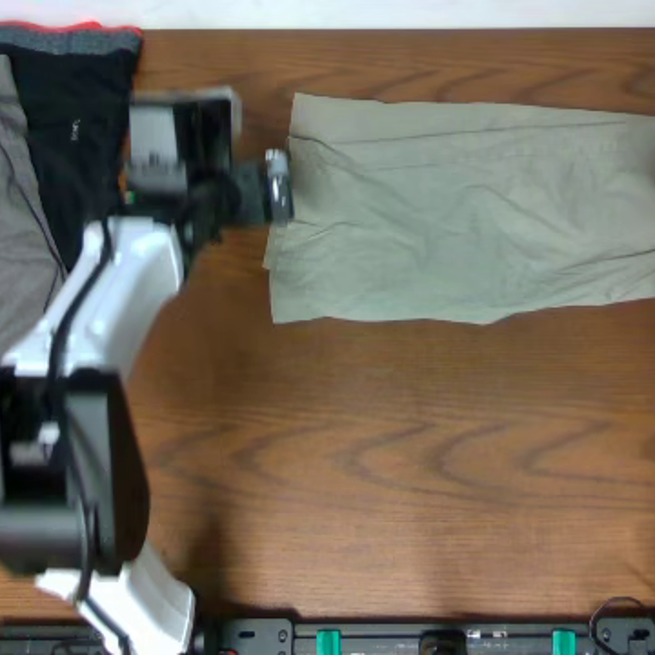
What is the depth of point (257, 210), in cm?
80.0
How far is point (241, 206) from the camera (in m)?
0.802
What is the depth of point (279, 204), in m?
0.815
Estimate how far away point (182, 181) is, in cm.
67.8
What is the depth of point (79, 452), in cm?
45.7
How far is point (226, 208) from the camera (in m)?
0.771
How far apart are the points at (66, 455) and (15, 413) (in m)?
0.058
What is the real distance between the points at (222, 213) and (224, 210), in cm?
0.4
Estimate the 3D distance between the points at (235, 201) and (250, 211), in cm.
1.9
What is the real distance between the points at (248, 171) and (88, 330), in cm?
32.4
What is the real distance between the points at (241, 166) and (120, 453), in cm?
38.6
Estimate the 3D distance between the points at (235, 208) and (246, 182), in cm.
2.6
